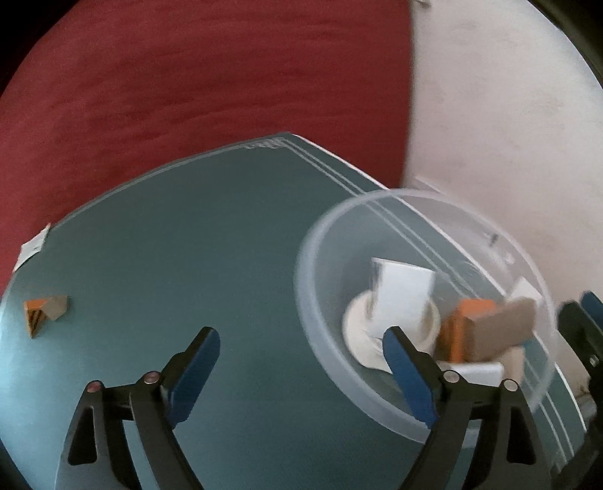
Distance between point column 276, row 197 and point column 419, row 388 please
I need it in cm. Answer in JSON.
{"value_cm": 24.3}
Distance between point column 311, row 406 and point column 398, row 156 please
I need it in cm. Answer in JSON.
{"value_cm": 87.1}
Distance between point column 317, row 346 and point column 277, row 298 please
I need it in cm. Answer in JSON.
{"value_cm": 6.7}
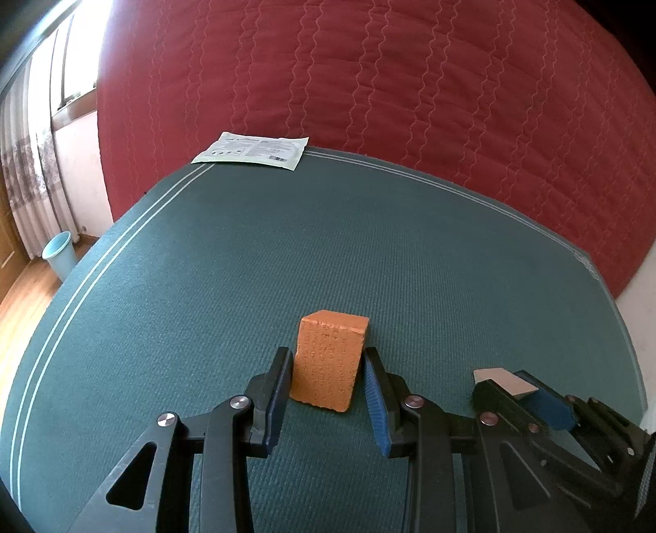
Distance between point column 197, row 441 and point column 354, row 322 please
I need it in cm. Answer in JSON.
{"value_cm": 8.5}
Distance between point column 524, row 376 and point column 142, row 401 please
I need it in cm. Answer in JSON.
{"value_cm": 22.3}
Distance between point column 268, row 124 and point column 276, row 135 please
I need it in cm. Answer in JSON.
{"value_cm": 2.4}
